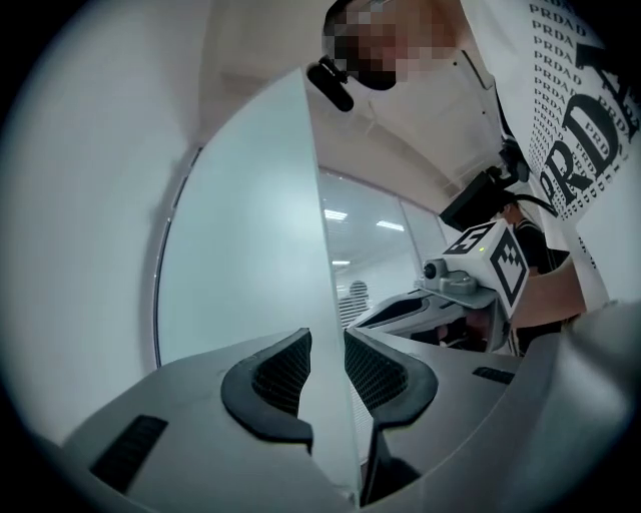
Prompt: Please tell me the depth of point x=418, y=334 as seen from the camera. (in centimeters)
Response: about 10.3 cm

